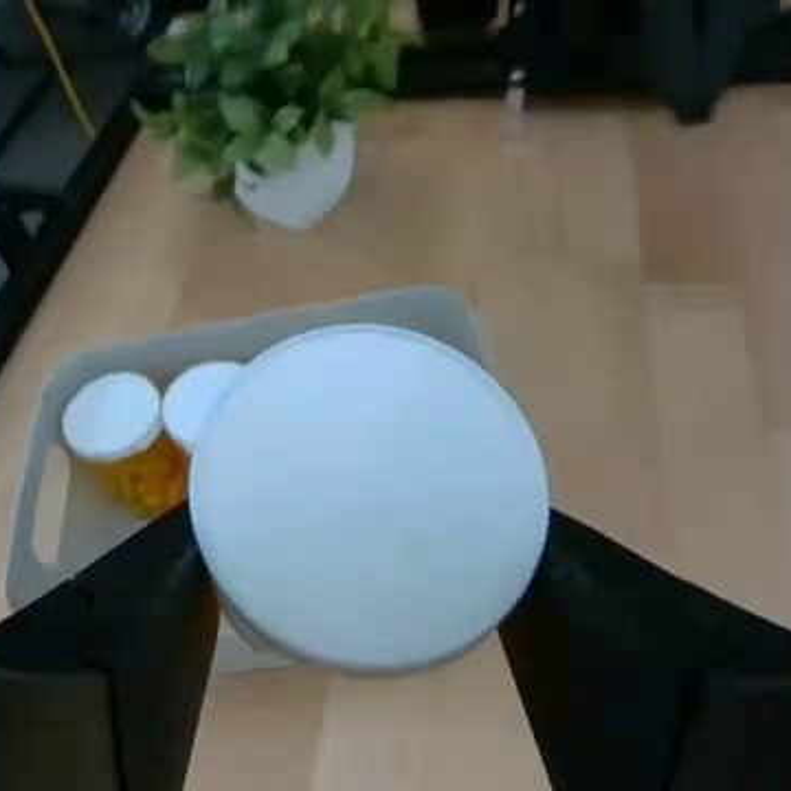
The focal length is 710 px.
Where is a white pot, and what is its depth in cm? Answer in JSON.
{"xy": [291, 198], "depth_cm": 44.1}
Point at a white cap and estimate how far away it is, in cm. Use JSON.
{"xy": [368, 473], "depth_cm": 8.9}
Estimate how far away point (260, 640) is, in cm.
8.6
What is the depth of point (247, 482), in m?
0.088
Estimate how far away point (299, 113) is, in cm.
37.9
